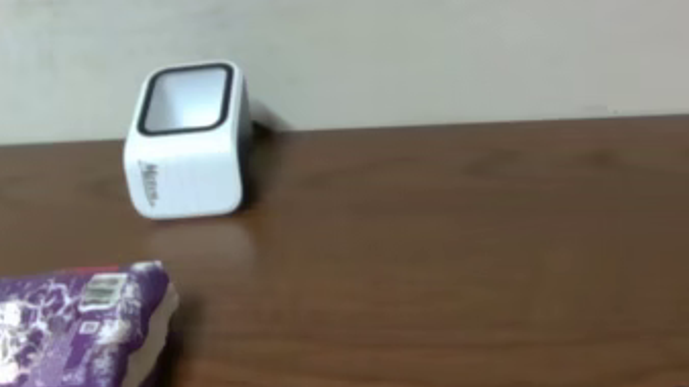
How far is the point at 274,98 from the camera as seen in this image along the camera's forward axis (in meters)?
0.627

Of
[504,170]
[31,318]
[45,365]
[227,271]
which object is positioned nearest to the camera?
[45,365]

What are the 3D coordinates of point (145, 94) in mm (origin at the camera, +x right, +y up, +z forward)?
(-161, 80, 532)

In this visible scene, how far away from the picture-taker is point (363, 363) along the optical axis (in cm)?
35.0

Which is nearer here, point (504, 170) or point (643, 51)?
point (504, 170)

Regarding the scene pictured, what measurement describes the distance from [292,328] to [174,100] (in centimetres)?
23.5

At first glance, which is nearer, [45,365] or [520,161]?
[45,365]

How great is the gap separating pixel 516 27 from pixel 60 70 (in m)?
0.432

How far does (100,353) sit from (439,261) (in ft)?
0.716

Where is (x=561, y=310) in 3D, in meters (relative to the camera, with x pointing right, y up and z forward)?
(0.120, -0.066, 0.373)

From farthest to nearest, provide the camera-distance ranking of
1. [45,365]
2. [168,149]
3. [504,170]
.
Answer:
[504,170]
[168,149]
[45,365]

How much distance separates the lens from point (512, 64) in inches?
22.86

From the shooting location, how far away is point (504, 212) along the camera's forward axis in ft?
1.541

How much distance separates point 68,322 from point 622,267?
0.313 meters

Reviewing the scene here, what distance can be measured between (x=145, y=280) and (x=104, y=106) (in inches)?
14.25

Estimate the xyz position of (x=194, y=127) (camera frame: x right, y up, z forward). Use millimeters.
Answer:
(-113, 50, 496)

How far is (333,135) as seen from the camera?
624 millimetres

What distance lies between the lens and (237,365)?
35.8cm

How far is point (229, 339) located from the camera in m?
0.380

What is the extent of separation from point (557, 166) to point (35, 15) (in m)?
0.491

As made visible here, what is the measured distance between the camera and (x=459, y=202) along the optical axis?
1.601 ft

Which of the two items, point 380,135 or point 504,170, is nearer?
point 504,170

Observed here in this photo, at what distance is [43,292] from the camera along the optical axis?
33.3 centimetres
